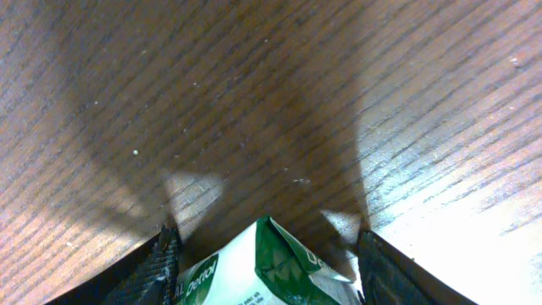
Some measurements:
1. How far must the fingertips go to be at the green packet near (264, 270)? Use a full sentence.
The green packet near (264, 270) is located 0.027 metres from the end effector's fingertips.
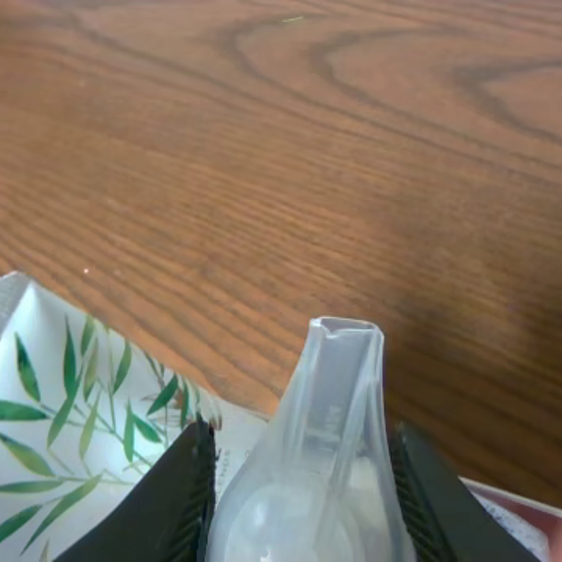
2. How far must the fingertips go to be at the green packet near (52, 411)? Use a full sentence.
The green packet near (52, 411) is located 0.063 metres from the end effector's fingertips.
